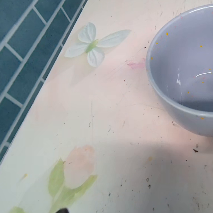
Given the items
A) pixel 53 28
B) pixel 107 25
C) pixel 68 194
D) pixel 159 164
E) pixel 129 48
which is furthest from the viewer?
pixel 53 28

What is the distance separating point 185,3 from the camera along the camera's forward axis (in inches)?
12.10

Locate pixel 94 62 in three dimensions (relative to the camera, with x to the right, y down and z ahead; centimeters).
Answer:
(-1.5, -6.5, 32.5)

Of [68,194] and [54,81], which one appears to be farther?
[54,81]

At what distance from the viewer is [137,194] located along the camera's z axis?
0.19 meters

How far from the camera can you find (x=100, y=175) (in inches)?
8.66

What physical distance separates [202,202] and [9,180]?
23.0cm

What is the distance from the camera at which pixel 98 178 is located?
22.0cm

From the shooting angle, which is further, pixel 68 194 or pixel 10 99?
pixel 10 99

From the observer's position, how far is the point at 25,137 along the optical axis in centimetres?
30.2

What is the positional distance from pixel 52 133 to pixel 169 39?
19.2cm

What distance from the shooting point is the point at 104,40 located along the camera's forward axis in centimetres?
34.5

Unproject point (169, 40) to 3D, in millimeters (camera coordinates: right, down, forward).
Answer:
(61, -60, 177)

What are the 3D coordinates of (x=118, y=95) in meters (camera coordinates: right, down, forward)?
(0.018, -0.014, 0.267)

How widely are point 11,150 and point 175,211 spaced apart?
0.753ft

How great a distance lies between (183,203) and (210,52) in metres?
0.15

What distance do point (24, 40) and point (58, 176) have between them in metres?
0.25

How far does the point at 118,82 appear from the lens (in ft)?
0.92

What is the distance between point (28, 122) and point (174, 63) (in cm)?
22.4

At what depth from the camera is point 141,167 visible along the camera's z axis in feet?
0.66

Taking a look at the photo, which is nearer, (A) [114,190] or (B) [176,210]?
(B) [176,210]

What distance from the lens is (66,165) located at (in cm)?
24.8

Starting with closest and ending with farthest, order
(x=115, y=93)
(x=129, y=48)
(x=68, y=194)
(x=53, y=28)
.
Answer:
1. (x=68, y=194)
2. (x=115, y=93)
3. (x=129, y=48)
4. (x=53, y=28)
